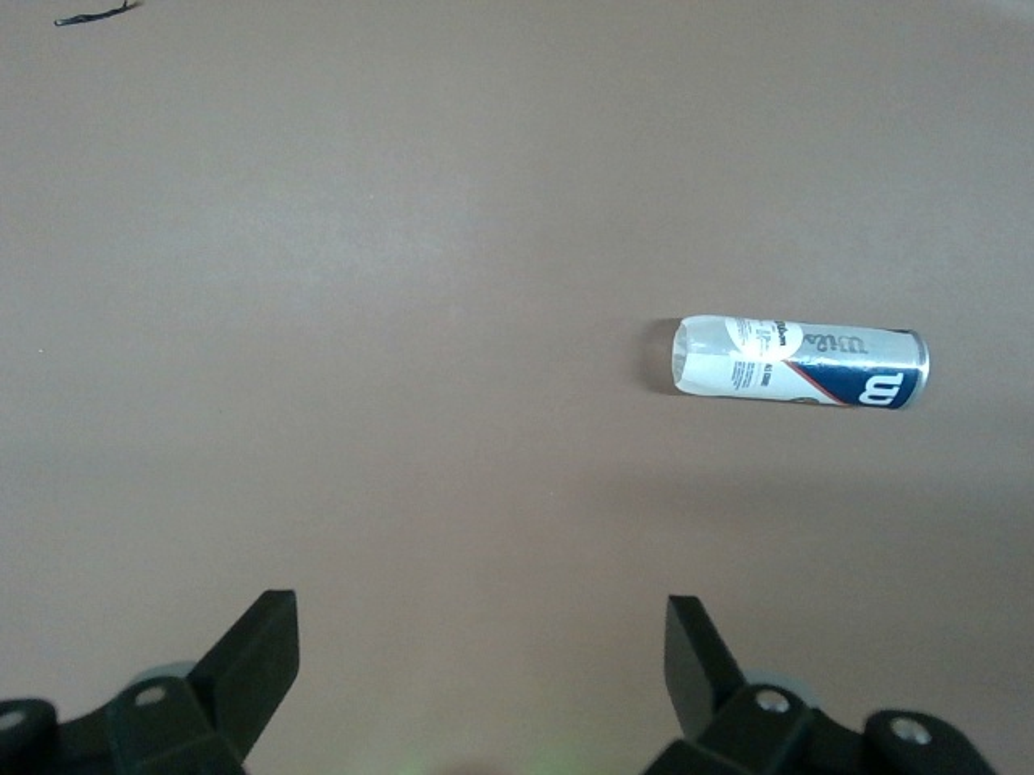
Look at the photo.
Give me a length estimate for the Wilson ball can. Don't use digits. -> Twenty-three centimetres
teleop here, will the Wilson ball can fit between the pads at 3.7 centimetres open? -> No
